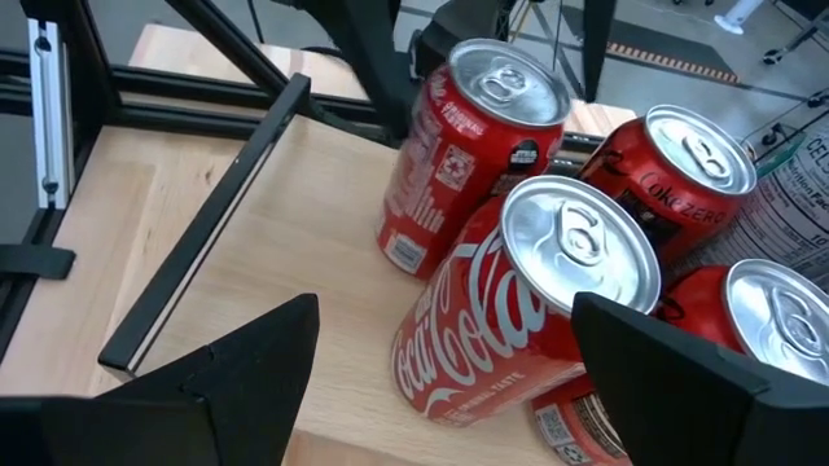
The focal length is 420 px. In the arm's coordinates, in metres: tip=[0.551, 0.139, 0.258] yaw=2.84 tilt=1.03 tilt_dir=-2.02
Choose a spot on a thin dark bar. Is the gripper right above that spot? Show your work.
Thin dark bar: pixel (134, 330)
Where the gripper would land: (375, 417)
Gap right in the picture ~ -0.102 m
Gap up in the picture ~ 0.016 m
Picture right, in the arm's axes = (cos(yaw), sin(yaw)) = (cos(2.84), sin(2.84)) = (-0.955, 0.297)
Picture up, in the arm's axes = (-sin(yaw), cos(yaw)) = (-0.297, -0.955)
Move = gap right * picture right + gap up * picture up = -0.102 * (-0.955, 0.297) + 0.016 * (-0.297, -0.955) = (0.093, -0.046) m
Target = tip + move = (0.551, 0.139) + (0.093, -0.046) = (0.644, 0.093) m
Distance to move = sqrt(0.093**2 + (-0.046)**2) = 0.104 m
Lined up (within 0.02 m)? 0.104 >= 0.02, so no
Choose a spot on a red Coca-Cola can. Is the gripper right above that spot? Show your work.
Red Coca-Cola can: pixel (482, 143)
Where the gripper would land: (375, 417)
Gap right in the picture ~ 0.018 m
Gap up in the picture ~ 0.075 m
Picture right, in the arm's axes = (cos(yaw), sin(yaw)) = (cos(2.84), sin(2.84)) = (-0.955, 0.297)
Picture up, in the arm's axes = (-sin(yaw), cos(yaw)) = (-0.297, -0.955)
Move = gap right * picture right + gap up * picture up = 0.018 * (-0.955, 0.297) + 0.075 * (-0.297, -0.955) = (-0.039, -0.066) m
Target = tip + move = (0.551, 0.139) + (-0.039, -0.066) = (0.512, 0.073) m
Distance to move = sqrt((-0.039)**2 + (-0.066)**2) = 0.077 m
Lined up (within 0.02 m)? 0.077 >= 0.02, so no
